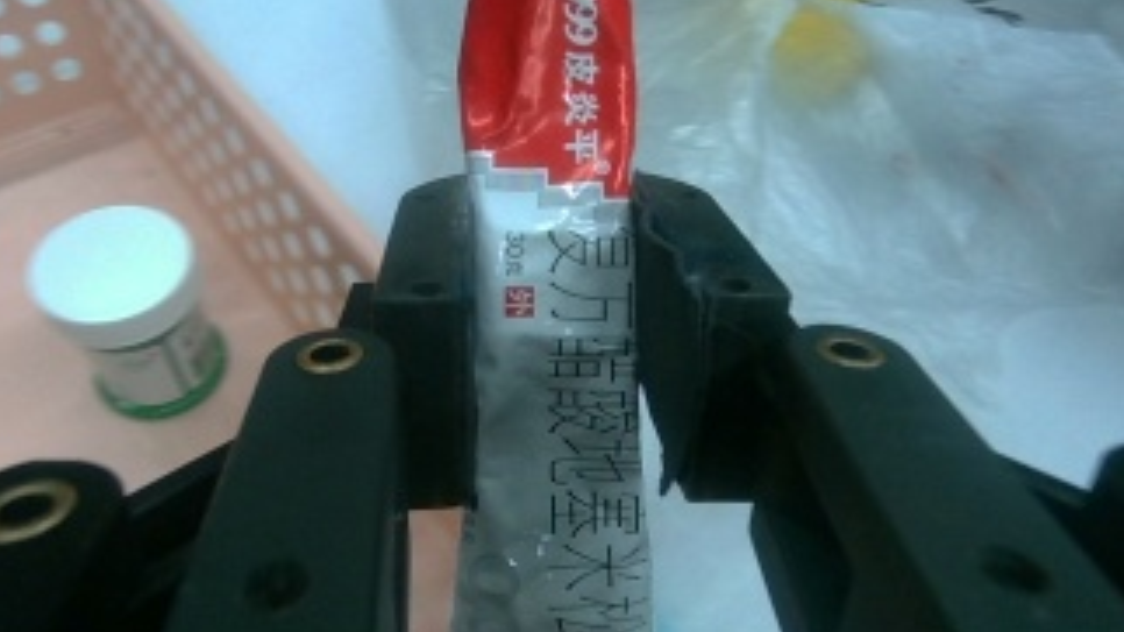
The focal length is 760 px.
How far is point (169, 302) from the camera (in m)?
0.20
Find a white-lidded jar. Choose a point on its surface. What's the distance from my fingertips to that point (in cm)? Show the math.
Where the fingertips would meet: pixel (544, 257), depth: about 10.8 cm
White-lidded jar: pixel (109, 270), depth: about 19.7 cm
Forward = object depth - fingertip depth = 19.7 - 10.8 = 8.9 cm
Right of the fingertips: about -10.9 cm
Down from the fingertips: about -0.1 cm
Distance = sqrt(forward^2 + right^2 + down^2) = sqrt(8.9^2 + (-10.9)^2 + (-0.1)^2) = 14.1 cm
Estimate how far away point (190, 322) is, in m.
0.21
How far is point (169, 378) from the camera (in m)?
0.22
